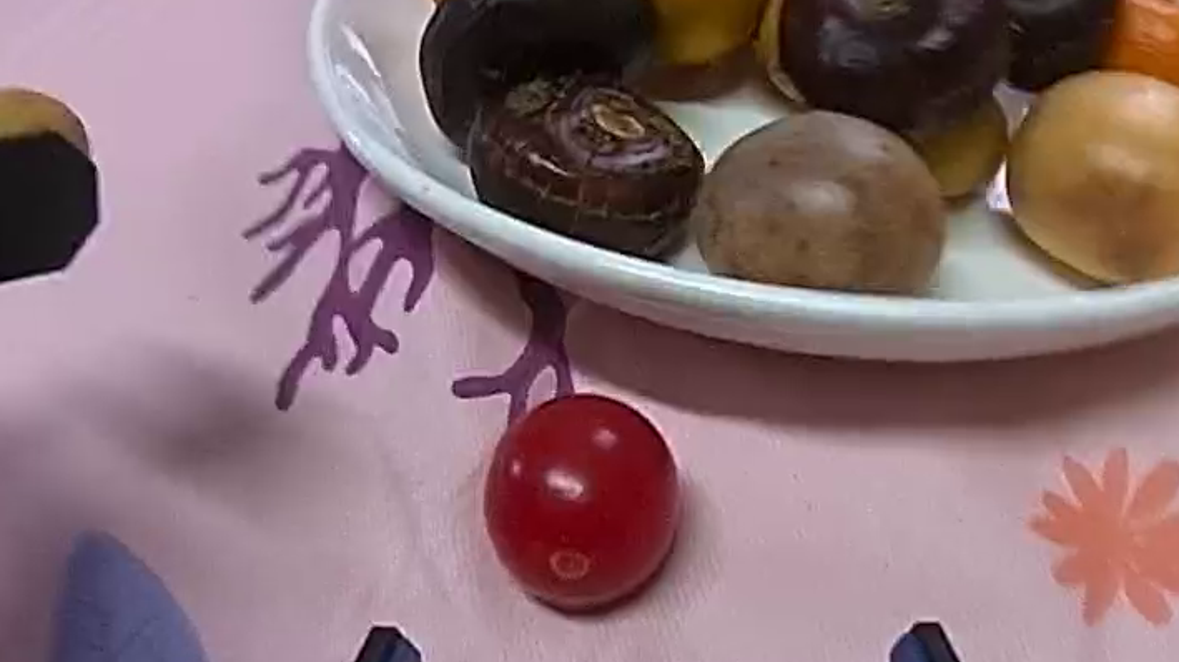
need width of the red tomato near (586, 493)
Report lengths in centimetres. About 2.8 cm
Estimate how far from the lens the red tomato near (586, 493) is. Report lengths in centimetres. About 14.0 cm
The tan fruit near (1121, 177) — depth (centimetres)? About 15.8 cm
